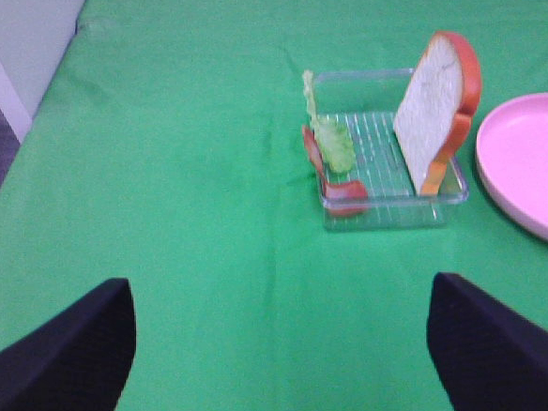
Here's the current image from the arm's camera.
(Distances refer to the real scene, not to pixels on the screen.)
How far does the spot at pixel [465, 69] sit from the spot at pixel [17, 195]?
Answer:
~44.8cm
Distance from camera: which is greater, the spot at pixel [91, 57] or the spot at pixel [514, 143]?
Answer:
The spot at pixel [91, 57], I'd say.
How much farther into the scene does the spot at pixel [52, 95] lie than the spot at pixel [465, 69]?
Answer:
My estimate is 20.5cm.
The spot at pixel [293, 288] and the spot at pixel [52, 95]: distance?
Answer:
It's about 40.8cm.
Give me the range from the camera to the spot at pixel [293, 288].
Answer:
The camera is 41.0cm from the spot at pixel [293, 288].
Depth of the spot at pixel [362, 53] from the viewer?
Answer:
That's 63.8cm.
